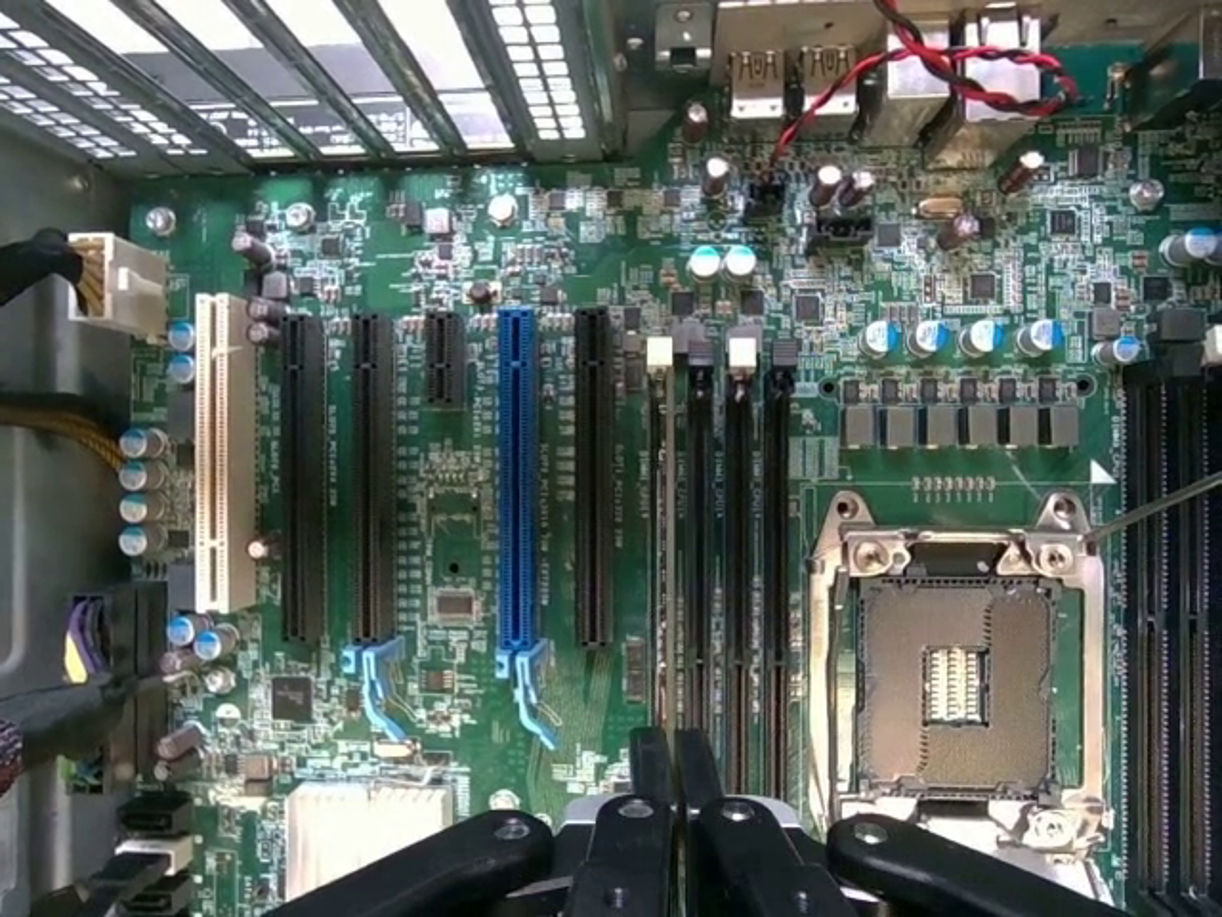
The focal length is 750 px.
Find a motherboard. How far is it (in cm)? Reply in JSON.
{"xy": [459, 575], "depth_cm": 21.0}
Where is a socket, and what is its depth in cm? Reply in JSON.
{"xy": [948, 677], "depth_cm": 19.8}
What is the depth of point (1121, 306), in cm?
19.6
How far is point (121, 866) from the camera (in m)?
0.202
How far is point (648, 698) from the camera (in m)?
0.206
